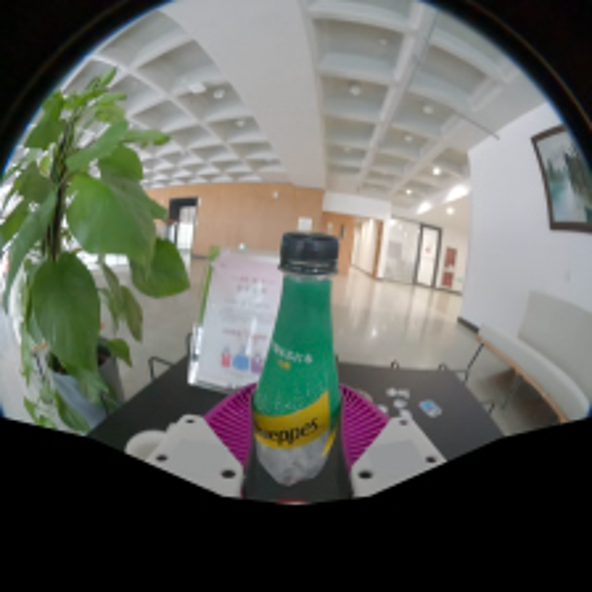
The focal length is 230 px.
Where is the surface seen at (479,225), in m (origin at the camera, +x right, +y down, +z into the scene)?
(2.725, -1.030, 2.479)

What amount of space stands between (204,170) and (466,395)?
7.536 meters

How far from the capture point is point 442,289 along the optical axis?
5803mm

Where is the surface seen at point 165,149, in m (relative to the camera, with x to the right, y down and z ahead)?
(-3.144, -3.502, 4.001)

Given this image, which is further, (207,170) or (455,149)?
(207,170)

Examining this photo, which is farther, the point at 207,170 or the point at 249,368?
the point at 207,170

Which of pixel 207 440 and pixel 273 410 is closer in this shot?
pixel 207 440

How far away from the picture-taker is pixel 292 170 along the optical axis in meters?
5.277

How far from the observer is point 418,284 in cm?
628.6

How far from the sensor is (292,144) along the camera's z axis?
148.64 inches

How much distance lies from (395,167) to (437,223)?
2371 millimetres

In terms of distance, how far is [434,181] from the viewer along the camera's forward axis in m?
4.475

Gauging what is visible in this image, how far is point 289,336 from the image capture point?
10.6cm

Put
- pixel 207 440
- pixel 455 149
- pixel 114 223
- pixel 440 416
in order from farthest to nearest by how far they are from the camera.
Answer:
pixel 455 149 > pixel 440 416 > pixel 114 223 > pixel 207 440

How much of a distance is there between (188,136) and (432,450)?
5670 mm

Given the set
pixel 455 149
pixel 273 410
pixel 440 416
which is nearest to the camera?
pixel 273 410

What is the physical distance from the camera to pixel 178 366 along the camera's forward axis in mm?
540

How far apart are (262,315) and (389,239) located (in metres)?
6.851

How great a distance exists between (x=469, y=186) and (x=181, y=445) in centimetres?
561.0

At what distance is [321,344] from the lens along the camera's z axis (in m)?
0.107

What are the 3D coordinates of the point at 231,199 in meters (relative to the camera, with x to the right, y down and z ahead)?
(-2.087, -3.079, 6.791)

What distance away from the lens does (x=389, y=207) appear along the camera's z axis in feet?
21.587

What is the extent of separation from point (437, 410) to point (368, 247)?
6840 millimetres
